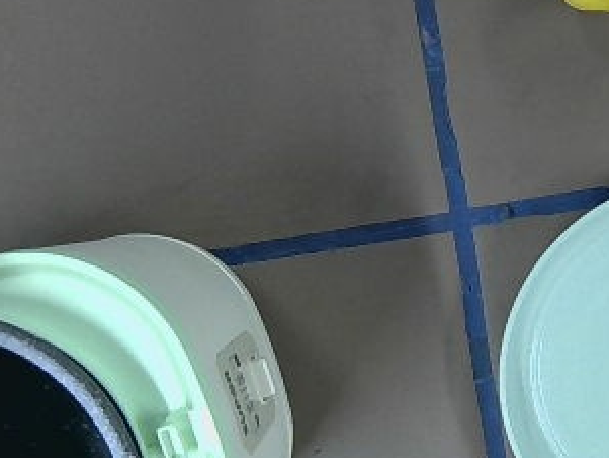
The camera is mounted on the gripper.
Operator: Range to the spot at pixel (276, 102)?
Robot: About 49.1 cm
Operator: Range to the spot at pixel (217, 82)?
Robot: About 49.6 cm
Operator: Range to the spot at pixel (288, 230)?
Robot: About 49.5 cm
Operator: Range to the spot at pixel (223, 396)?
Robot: About 35.9 cm
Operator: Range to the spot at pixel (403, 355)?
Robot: About 49.0 cm
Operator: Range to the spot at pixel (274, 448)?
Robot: About 42.2 cm
